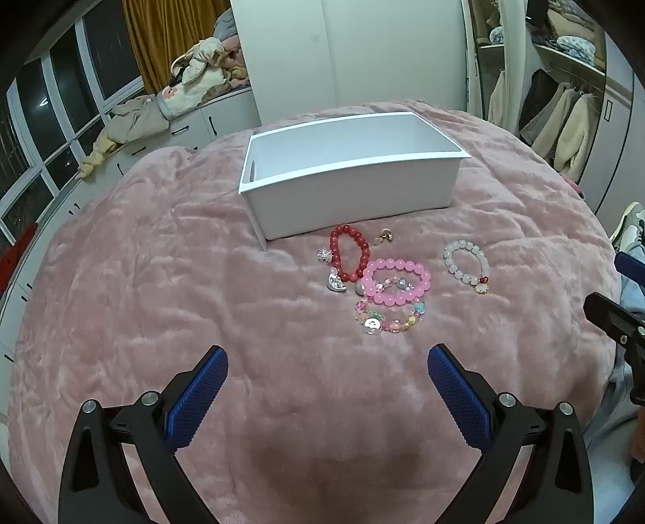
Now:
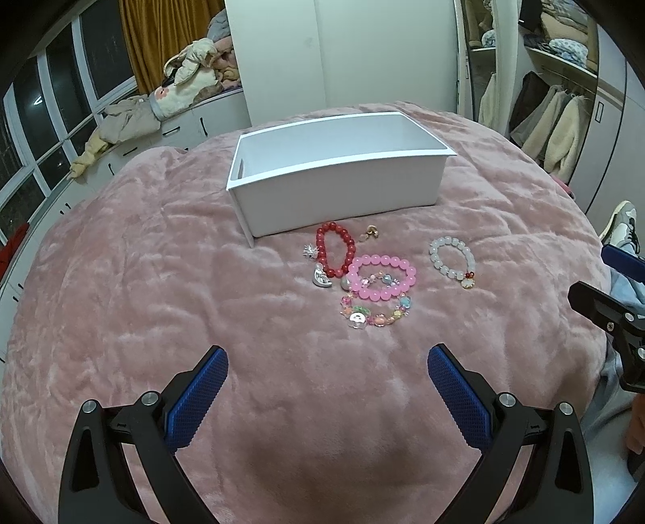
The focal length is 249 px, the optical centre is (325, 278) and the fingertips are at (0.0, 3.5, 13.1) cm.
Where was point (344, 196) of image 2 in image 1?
[358, 199]
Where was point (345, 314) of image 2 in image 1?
[360, 319]
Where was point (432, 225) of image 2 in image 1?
[447, 228]
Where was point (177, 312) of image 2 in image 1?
[190, 315]
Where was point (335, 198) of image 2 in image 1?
[349, 200]
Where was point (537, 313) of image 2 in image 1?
[549, 319]
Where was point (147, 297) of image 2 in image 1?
[159, 300]
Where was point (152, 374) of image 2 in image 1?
[164, 378]
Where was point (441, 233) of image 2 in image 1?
[455, 237]
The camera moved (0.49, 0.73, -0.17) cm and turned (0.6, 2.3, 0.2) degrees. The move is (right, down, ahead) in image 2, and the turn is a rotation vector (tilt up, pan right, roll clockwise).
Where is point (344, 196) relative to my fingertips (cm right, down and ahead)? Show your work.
In image 1: (358, 199)
Lens distortion: small
Corrected for the turn = (358, 199) rotated by (-0.6, -2.3, -0.2) degrees = (348, 202)
Disparity in y = 202 - 196 = 6 px, too small to triangulate
Depth by eye ≈ 30.4 cm
Right of the camera ≈ 2.5 cm
Down from the camera ≈ -10.4 cm
From the fingertips = (right, down, depth) - fingertips = (2.5, -10.4, 30.4) - (0.0, 3.5, 13.1) = (2.5, -13.9, 17.3) cm
Between the fingers? no
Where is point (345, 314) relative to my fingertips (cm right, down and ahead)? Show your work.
In image 1: (360, 319)
Lens distortion: small
Corrected for the turn = (360, 319) rotated by (-0.6, -2.3, -0.2) degrees = (350, 321)
Disparity in y = 321 - 314 = 7 px, too small to triangulate
Depth by eye ≈ 25.4 cm
Right of the camera = (x - centre x) * depth / focal length = (345 - 325) * 25.4 / 249 = 2.0 cm
Down from the camera = (y - centre y) * depth / focal length = (314 - 278) * 25.4 / 249 = 3.7 cm
From the fingertips = (right, down, depth) - fingertips = (2.0, 3.7, 25.4) - (0.0, 3.5, 13.1) = (2.0, 0.2, 12.3) cm
Between the fingers? no
